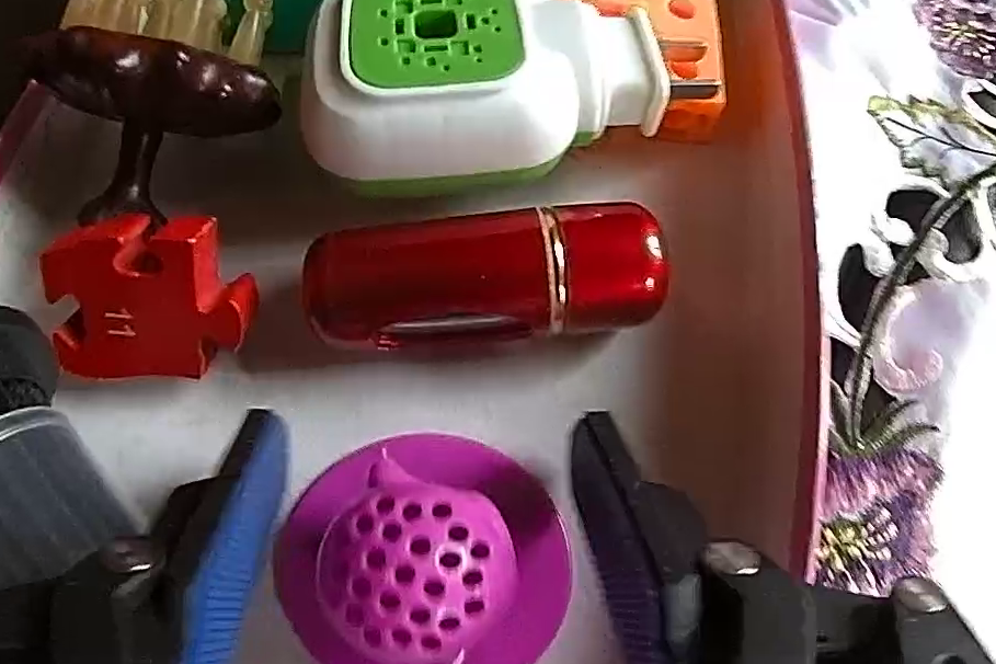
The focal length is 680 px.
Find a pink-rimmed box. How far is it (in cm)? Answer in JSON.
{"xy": [788, 96], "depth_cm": 14.0}
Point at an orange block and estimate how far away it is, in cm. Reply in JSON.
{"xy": [684, 31], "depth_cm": 15.5}
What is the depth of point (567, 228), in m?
0.128
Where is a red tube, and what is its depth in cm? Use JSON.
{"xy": [487, 277], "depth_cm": 12.7}
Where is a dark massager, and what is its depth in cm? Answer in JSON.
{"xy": [152, 86], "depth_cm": 12.5}
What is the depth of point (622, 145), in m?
0.166
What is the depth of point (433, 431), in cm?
13.7
